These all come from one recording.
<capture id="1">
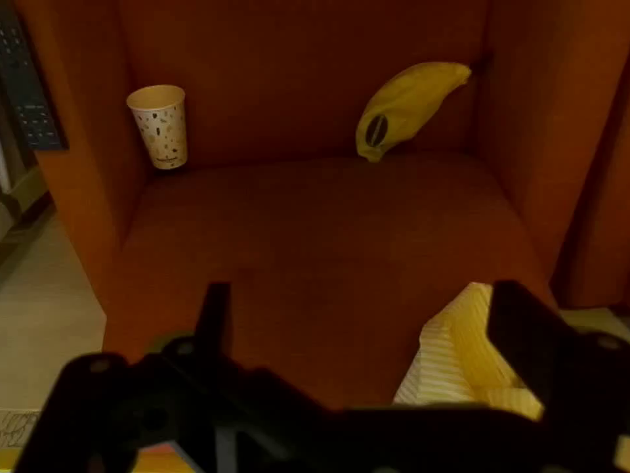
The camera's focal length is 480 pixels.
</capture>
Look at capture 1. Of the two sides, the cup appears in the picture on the left.
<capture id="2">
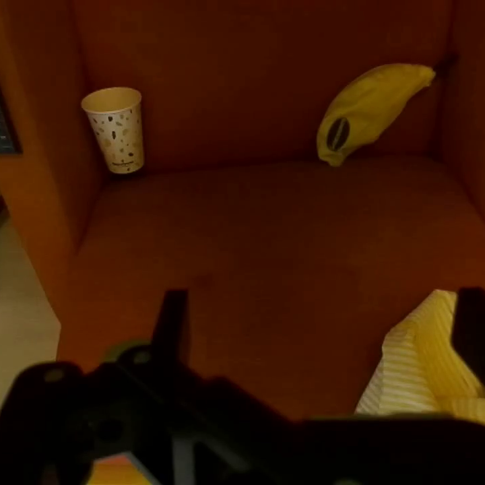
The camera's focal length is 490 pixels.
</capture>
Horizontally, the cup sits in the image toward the left.
